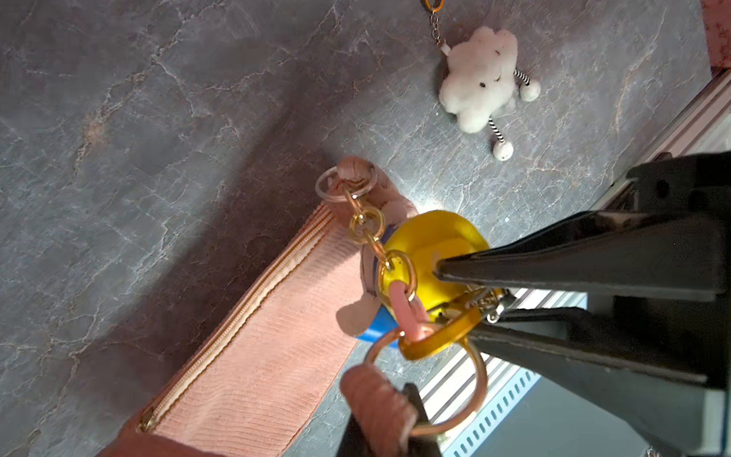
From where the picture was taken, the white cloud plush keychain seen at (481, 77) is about 11.4 in away.
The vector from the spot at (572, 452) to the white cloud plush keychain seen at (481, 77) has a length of 21.3 in.
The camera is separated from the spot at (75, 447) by 10.6 in.
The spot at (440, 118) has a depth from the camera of 12.8 in.
